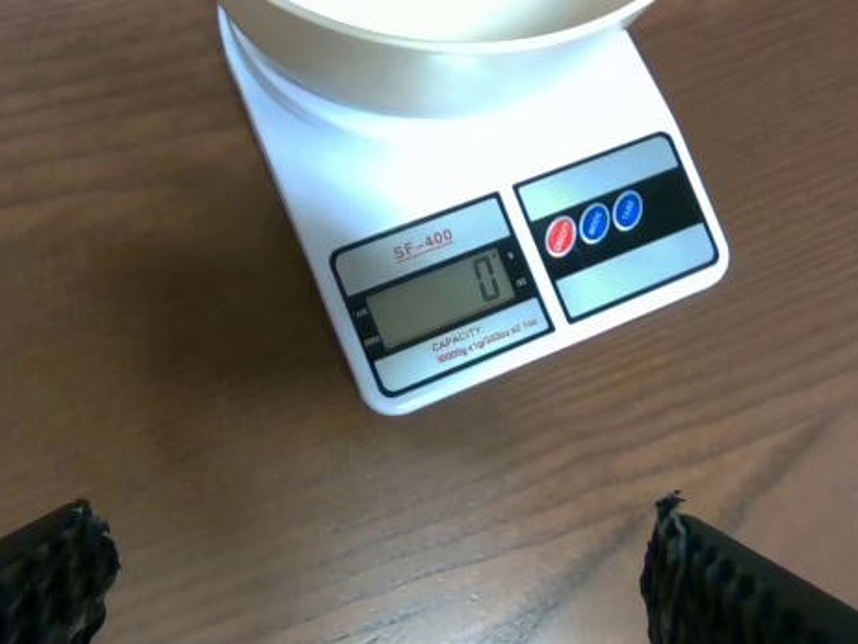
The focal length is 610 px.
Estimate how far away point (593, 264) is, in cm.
22.3
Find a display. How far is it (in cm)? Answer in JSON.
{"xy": [463, 288], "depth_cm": 21.7}
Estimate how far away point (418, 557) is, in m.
0.214
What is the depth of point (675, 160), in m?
0.230
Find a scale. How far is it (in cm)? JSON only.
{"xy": [509, 225], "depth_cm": 22.1}
